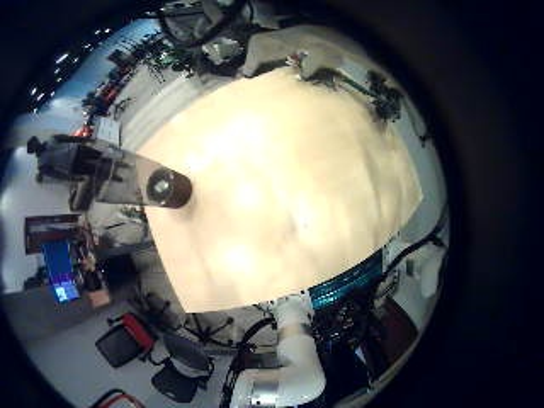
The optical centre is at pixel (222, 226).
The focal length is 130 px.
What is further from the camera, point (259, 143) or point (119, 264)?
point (119, 264)

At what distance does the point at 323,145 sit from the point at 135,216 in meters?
1.640

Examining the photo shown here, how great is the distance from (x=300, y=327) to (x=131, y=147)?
8.468 feet

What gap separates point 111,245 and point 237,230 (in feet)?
7.247

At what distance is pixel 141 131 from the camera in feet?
4.809

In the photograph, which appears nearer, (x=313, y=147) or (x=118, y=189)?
(x=118, y=189)

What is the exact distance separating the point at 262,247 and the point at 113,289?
2169 millimetres

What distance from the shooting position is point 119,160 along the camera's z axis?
167mm

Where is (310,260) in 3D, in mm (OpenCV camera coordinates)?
(237, 94, 291)

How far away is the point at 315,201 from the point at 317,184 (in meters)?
0.046

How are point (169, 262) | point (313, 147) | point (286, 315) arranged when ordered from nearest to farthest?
point (313, 147)
point (286, 315)
point (169, 262)

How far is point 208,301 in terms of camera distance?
1.316 ft

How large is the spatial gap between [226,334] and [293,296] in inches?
56.70

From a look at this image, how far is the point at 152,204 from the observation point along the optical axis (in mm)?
297

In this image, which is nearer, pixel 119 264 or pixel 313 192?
pixel 313 192

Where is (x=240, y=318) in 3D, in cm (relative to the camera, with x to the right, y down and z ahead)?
(20.6, 101.7, 119.1)

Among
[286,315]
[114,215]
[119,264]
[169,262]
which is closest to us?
[286,315]

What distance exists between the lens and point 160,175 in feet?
0.882

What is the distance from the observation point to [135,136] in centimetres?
151.9

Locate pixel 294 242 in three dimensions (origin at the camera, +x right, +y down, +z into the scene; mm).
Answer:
(192, 43, 304)

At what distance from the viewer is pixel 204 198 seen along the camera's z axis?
381 mm

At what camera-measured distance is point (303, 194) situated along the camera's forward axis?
0.290 meters

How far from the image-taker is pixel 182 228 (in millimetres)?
414
